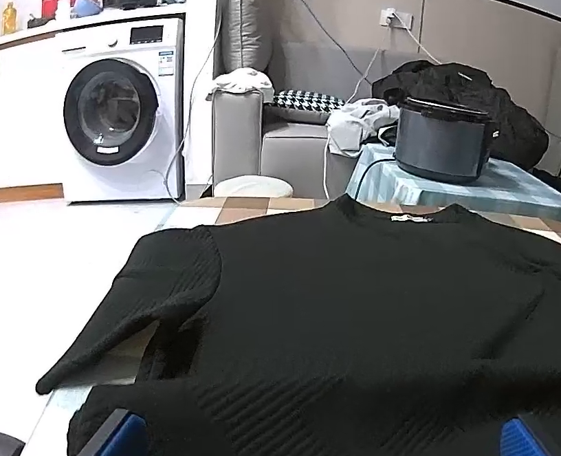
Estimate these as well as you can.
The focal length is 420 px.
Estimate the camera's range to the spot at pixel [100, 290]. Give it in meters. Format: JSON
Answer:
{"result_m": 1.29}
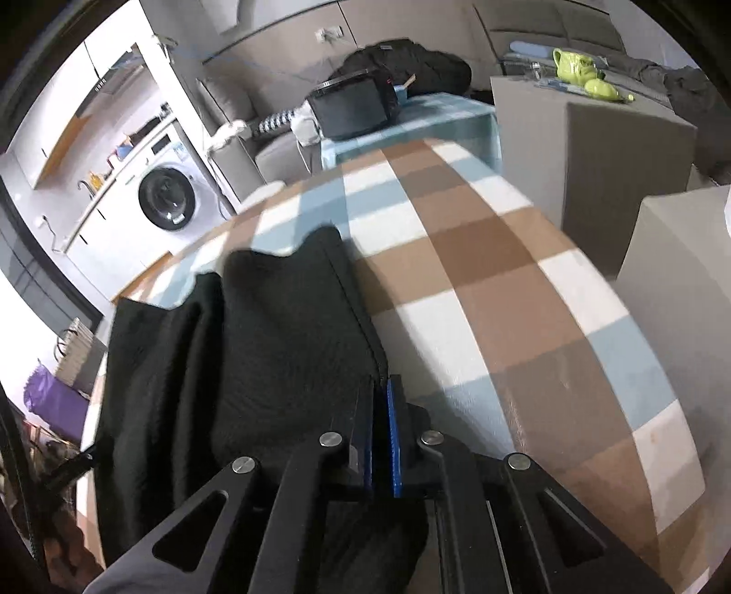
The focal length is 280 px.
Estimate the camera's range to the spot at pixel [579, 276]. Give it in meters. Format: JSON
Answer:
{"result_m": 0.15}
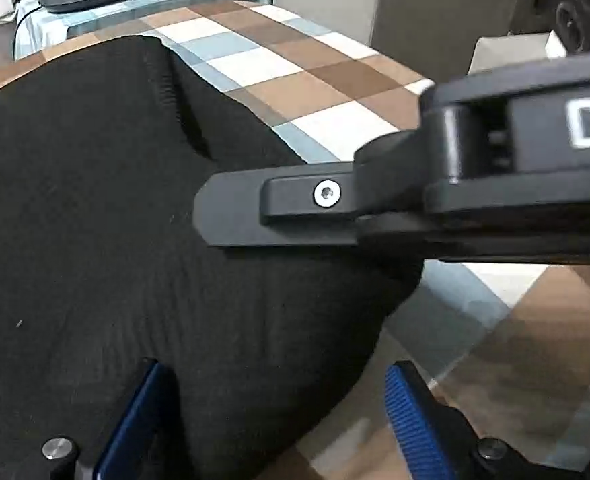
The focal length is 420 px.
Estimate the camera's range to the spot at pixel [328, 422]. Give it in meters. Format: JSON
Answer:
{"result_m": 0.16}
